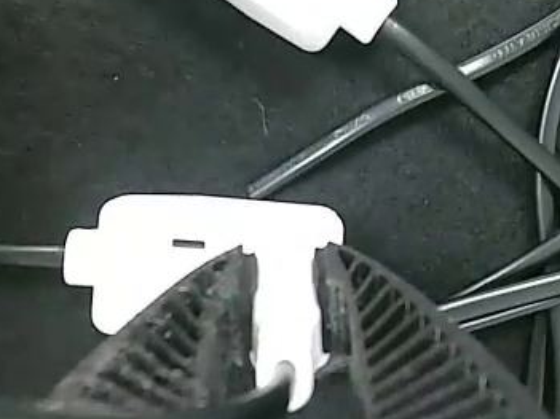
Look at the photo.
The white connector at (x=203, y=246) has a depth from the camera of 149 mm.
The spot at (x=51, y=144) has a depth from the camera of 167 mm.
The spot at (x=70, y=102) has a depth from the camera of 166 mm.
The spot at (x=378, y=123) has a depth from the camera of 163 mm.
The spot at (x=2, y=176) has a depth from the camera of 168 mm.
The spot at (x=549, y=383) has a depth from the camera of 170 mm.
